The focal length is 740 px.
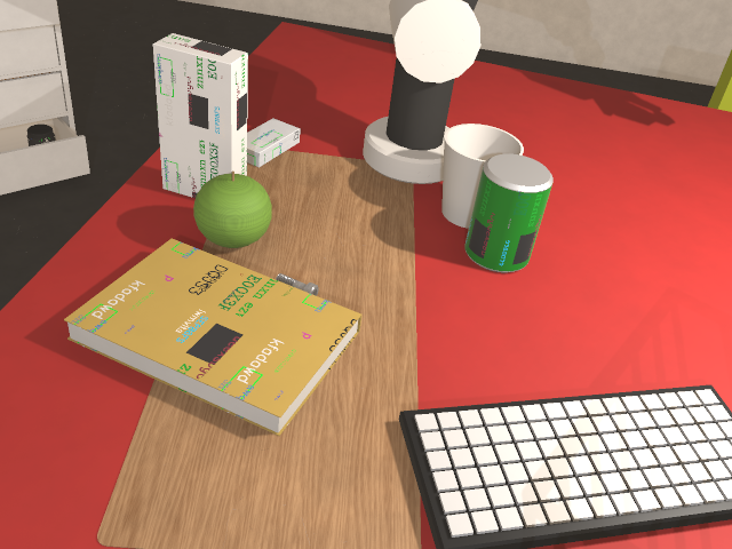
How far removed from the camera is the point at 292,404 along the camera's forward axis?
0.599 m

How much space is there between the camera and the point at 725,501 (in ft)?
1.858

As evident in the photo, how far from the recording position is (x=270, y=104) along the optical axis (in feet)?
3.467

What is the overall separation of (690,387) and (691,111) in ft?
2.349

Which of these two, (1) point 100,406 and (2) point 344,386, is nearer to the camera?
(1) point 100,406

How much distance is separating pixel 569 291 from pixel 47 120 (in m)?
2.028

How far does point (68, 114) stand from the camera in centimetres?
227.3

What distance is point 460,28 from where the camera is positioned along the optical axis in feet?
2.667

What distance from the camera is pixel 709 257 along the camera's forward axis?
868mm

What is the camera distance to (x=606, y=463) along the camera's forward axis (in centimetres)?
58.0

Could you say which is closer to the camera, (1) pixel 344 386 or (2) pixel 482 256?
(1) pixel 344 386

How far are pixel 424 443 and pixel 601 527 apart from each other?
0.474ft

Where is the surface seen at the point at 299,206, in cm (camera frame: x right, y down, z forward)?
(-7.7, -7.9, 85.6)

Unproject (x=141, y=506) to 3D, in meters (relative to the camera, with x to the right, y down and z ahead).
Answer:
(-0.159, 0.164, 0.531)

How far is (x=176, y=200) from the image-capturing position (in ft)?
2.755

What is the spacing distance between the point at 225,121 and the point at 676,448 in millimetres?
532

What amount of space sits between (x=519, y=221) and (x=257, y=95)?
49.4cm

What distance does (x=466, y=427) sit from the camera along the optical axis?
0.598 metres

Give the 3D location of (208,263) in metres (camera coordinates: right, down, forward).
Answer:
(-0.151, -0.010, 0.719)

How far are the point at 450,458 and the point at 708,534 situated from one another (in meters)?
0.208
